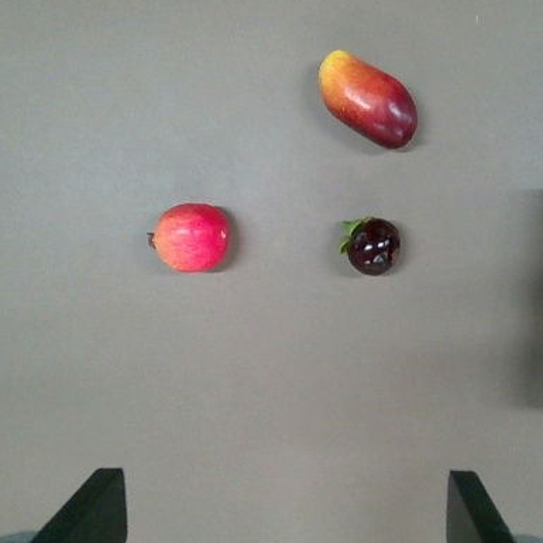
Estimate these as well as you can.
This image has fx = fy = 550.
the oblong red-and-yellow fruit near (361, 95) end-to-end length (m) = 0.12
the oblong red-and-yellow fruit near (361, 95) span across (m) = 0.06
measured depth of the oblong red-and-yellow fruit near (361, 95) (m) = 0.55
